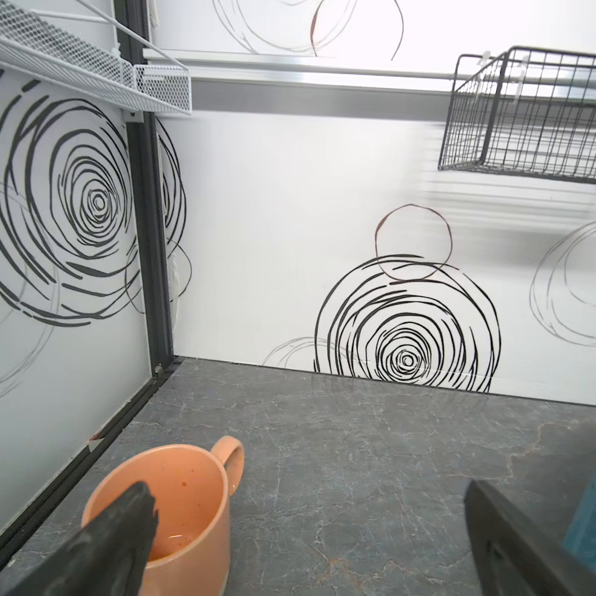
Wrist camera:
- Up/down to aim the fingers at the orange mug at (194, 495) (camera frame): Down
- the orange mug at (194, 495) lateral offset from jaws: 0.090 m left
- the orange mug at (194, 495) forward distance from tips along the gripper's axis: 0.109 m
